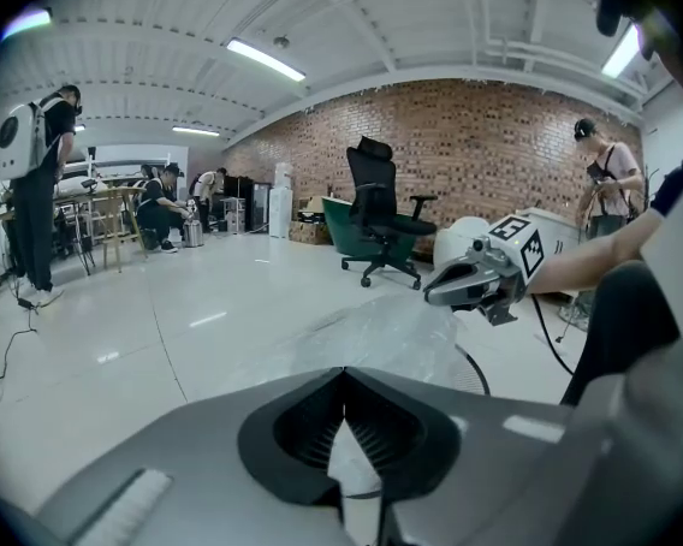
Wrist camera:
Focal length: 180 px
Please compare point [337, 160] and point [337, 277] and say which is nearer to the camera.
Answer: point [337, 277]
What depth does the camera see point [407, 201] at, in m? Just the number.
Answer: 2.16
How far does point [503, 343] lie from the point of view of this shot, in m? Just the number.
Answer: 0.62
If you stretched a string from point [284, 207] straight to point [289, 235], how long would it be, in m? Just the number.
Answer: 0.52
